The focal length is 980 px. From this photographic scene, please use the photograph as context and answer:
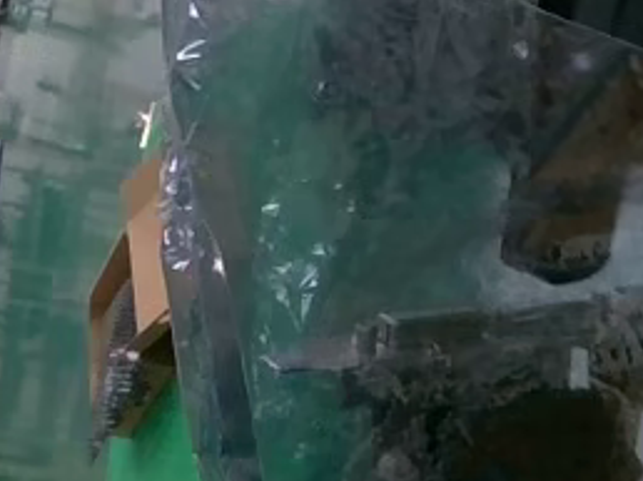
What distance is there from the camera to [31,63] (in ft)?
20.456

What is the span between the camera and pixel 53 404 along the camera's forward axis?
4.369 metres

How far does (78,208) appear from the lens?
4.597 metres

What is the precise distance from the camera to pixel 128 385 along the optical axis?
48.74 inches

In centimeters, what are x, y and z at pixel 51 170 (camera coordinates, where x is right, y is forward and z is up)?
(-147.6, 521.0, 37.9)

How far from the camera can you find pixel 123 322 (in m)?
1.277

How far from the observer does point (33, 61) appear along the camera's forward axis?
625.3 centimetres

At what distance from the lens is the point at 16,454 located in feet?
15.711

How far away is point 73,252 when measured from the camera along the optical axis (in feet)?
14.913

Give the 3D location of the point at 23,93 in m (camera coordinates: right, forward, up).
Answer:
(-1.988, 6.323, 0.980)

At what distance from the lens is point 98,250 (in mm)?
4180
